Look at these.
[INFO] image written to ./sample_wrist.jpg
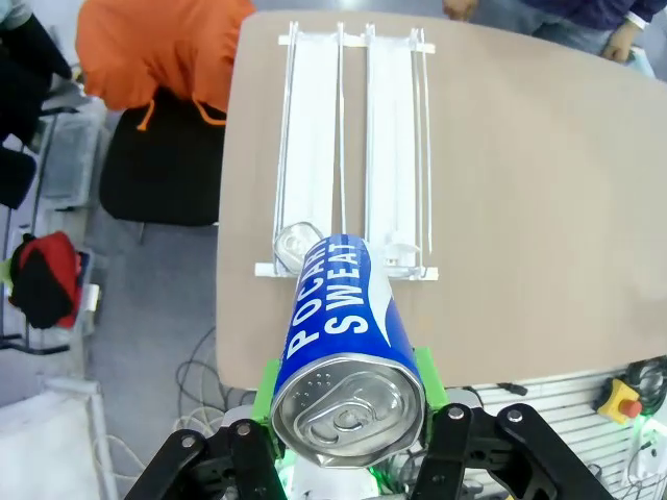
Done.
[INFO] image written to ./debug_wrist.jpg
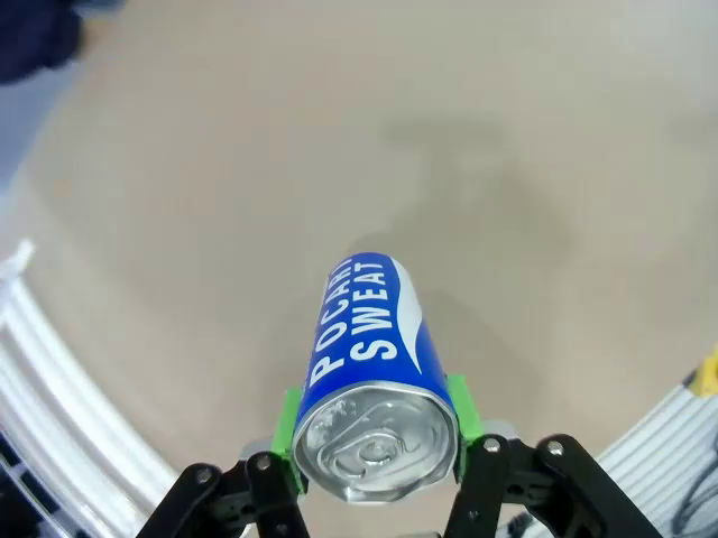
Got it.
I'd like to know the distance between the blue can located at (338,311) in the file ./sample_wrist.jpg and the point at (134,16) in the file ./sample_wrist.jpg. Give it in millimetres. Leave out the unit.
1066
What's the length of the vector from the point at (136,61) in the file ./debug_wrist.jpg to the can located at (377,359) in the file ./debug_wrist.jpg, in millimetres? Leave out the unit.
334
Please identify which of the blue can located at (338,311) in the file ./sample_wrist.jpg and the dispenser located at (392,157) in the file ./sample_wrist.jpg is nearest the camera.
blue can
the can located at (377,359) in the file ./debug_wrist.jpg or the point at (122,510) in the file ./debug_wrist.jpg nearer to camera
can located at (377,359) in the file ./debug_wrist.jpg
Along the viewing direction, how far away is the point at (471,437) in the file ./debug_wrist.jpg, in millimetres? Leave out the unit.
110
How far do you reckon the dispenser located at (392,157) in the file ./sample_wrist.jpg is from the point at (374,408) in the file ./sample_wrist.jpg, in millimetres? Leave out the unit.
454
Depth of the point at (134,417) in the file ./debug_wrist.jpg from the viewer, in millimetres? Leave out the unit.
343
